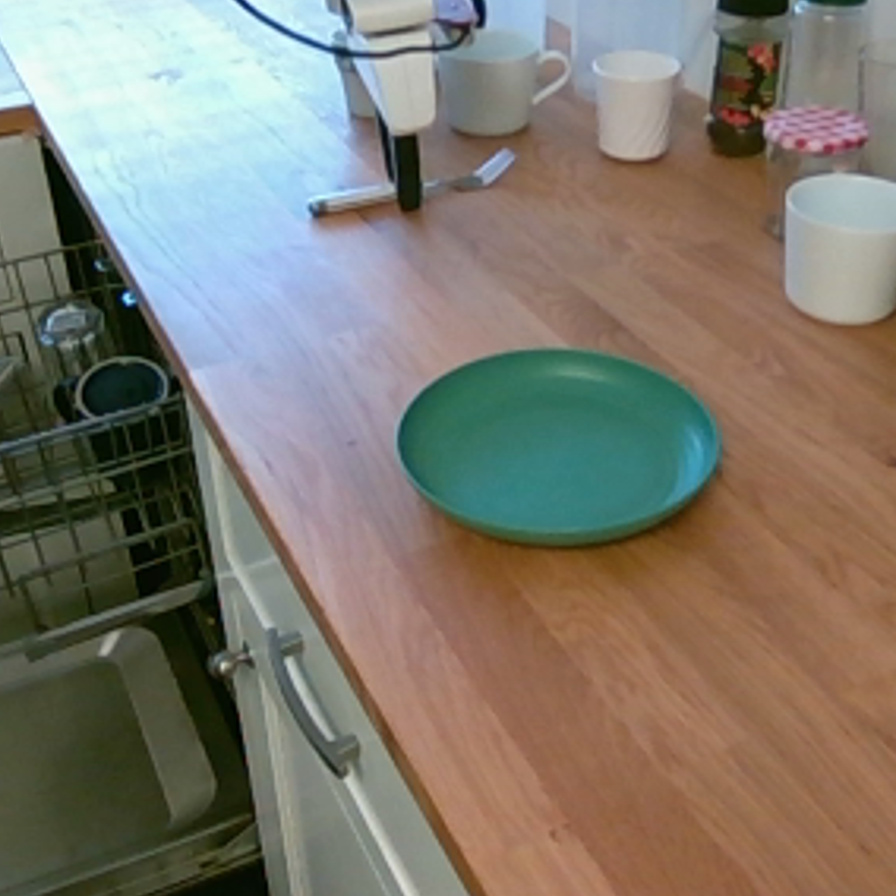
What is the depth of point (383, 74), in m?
0.917
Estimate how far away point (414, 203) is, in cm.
105.1
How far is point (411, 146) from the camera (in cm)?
101.1
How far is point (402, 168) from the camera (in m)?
1.023
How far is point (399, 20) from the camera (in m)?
0.907
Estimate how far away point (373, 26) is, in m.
0.905
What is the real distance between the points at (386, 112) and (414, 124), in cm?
2.5
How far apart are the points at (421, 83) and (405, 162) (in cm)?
10.5
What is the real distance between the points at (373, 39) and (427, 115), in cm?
6.9
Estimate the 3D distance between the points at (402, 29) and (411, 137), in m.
0.111
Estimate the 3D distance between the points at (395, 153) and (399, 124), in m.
0.075
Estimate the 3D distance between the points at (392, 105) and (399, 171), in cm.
10.1
